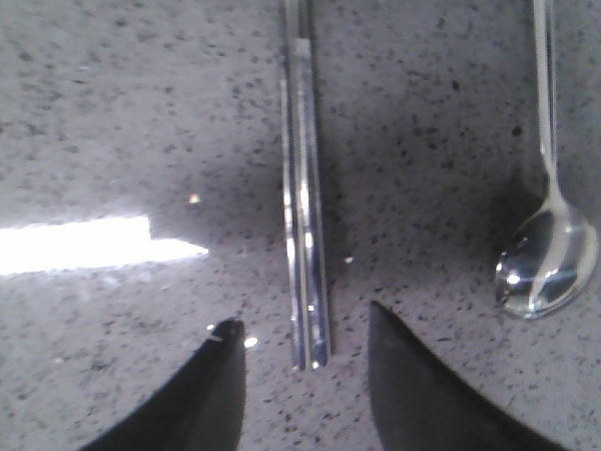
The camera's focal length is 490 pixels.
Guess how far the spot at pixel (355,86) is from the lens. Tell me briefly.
About 16.4 centimeters from the camera.
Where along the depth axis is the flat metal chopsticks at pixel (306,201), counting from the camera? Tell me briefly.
Estimated at 17.1 centimeters.
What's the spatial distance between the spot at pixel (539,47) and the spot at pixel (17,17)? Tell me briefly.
Around 16.7 centimeters.
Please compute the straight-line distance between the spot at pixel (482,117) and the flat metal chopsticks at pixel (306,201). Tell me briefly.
Roughly 6.7 centimeters in a straight line.
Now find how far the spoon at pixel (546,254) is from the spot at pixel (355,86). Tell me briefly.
approx 8.8 centimeters
